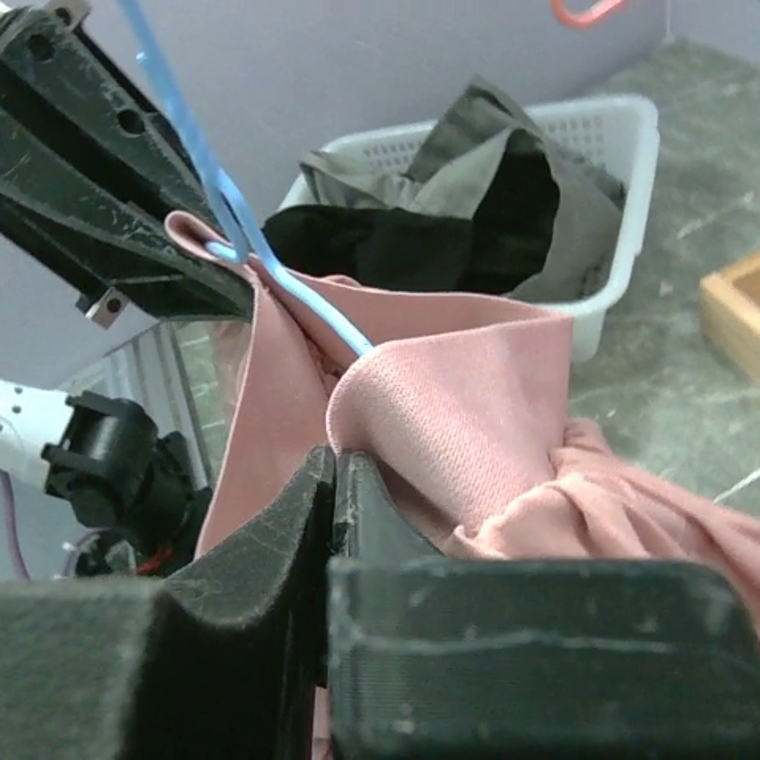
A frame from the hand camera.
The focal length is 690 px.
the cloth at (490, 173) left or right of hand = right
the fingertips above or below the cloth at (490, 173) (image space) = below
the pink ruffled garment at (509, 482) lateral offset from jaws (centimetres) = right 4
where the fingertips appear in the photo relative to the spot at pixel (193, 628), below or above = above
